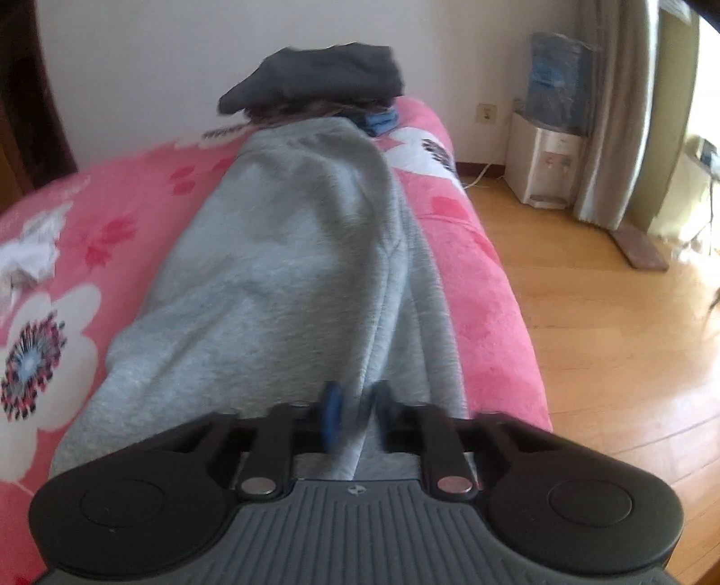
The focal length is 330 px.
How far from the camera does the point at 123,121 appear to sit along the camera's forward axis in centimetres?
113.8

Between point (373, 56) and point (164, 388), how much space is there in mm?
588

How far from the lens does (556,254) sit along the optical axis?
1.01 m

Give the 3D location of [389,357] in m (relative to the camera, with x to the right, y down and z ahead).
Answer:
(0.020, 0.031, 0.194)

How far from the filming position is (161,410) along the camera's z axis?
0.15 m

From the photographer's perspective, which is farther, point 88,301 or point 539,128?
point 539,128

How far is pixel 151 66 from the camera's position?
0.97 meters

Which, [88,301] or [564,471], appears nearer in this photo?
[564,471]

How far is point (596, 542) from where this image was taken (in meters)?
0.03

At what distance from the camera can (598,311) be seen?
83.5 centimetres

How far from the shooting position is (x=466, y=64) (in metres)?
1.02

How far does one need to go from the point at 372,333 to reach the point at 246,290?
9.8 cm

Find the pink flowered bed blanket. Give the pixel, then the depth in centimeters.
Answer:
(486, 288), 25.1 centimeters

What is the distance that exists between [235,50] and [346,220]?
4.140 feet

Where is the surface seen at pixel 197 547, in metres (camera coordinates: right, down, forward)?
(-0.026, 0.039, 0.039)

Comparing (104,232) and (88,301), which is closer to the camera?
(88,301)

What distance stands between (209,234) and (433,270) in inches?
7.88

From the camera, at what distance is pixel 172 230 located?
34.7 cm
